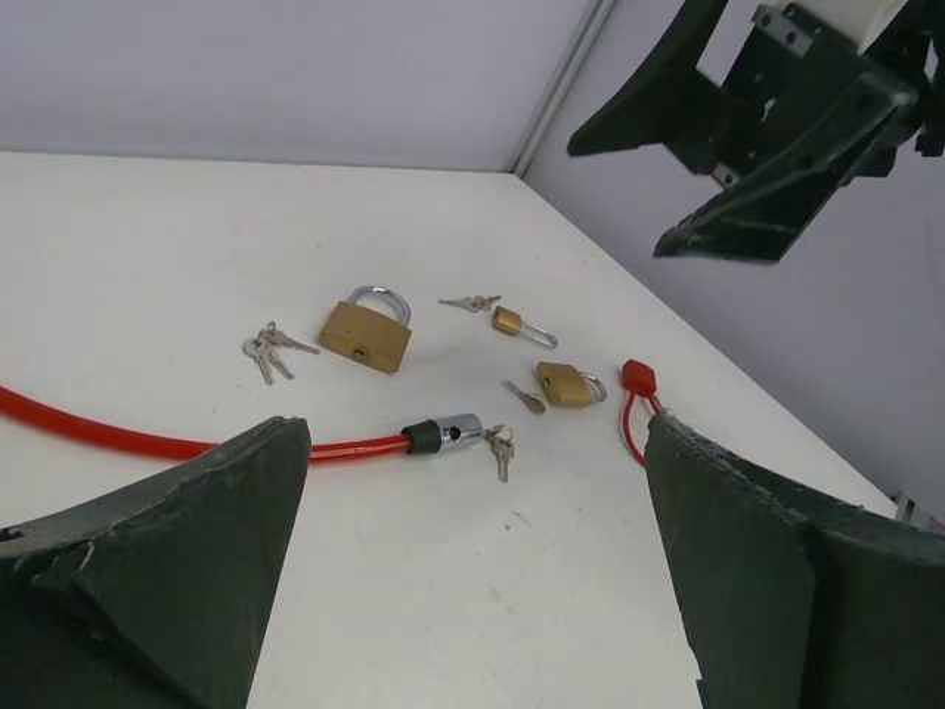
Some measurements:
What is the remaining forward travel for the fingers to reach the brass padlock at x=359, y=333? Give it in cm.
~22.7cm
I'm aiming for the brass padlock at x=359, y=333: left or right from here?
Left
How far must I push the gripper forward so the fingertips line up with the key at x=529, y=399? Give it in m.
~0.223m
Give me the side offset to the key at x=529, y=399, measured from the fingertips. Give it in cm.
Right: 4.7cm
